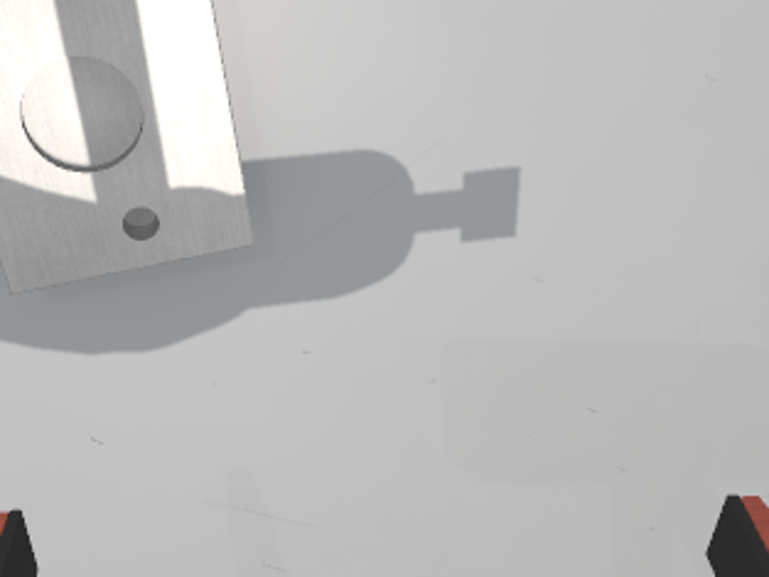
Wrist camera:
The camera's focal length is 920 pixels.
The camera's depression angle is 59 deg.
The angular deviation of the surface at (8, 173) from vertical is 90 deg.
